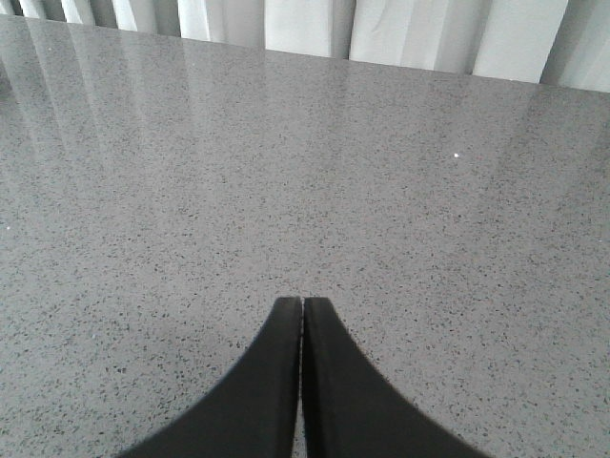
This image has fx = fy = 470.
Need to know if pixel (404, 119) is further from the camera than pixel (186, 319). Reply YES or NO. YES.
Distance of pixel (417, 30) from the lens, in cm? 66.0 cm.
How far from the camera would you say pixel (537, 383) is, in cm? 34.6 cm.
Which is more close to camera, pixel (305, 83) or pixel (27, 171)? Pixel (27, 171).
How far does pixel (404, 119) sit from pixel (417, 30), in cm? 15.5 cm.
